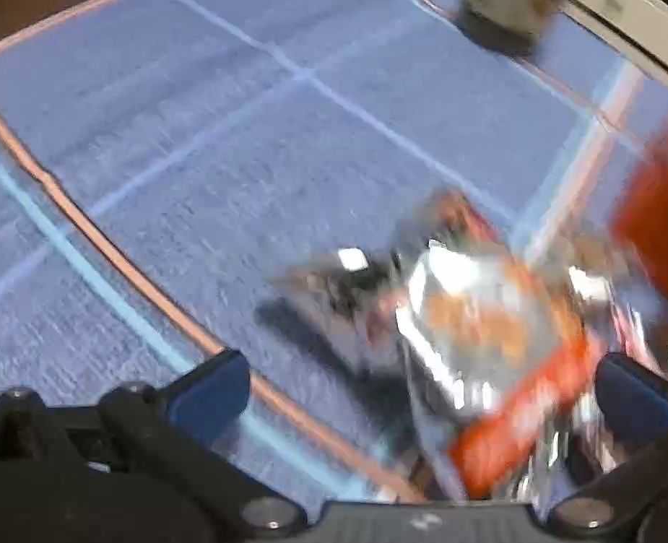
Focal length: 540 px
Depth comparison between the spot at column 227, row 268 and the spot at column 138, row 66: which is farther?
The spot at column 138, row 66, I'd say.
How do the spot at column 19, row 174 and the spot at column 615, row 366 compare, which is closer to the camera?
Going with the spot at column 615, row 366.
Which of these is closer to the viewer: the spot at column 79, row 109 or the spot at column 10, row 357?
The spot at column 10, row 357 is closer to the camera.
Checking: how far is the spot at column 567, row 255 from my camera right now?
The spot at column 567, row 255 sits about 23.0 centimetres away.
